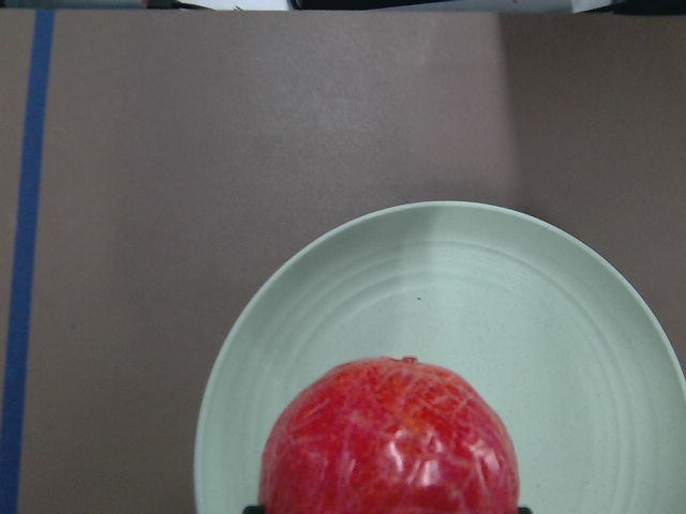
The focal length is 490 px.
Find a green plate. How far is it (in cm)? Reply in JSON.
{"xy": [479, 289], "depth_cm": 24.3}
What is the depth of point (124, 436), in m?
0.221
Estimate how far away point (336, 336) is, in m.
0.231
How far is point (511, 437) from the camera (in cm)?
23.6
